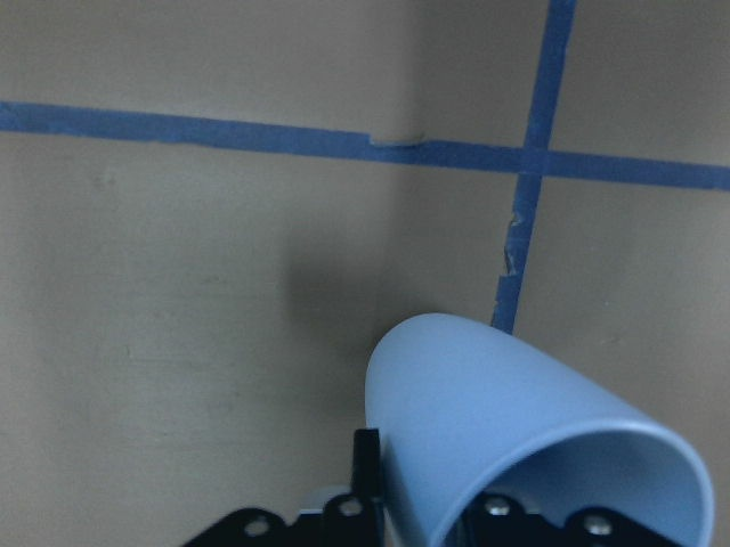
Input: Pixel (29, 458) vs pixel (112, 75), which is nearer the lens?
Output: Pixel (112, 75)
Input: How far is pixel (594, 245) located from pixel (29, 458), in centimeters?
Output: 25.1 cm
Input: How far does the camera sit from pixel (323, 486), in centimeters?
Output: 23.9 cm
Input: Distance of pixel (607, 197) from the lens, in centimeters?
Output: 21.4 cm
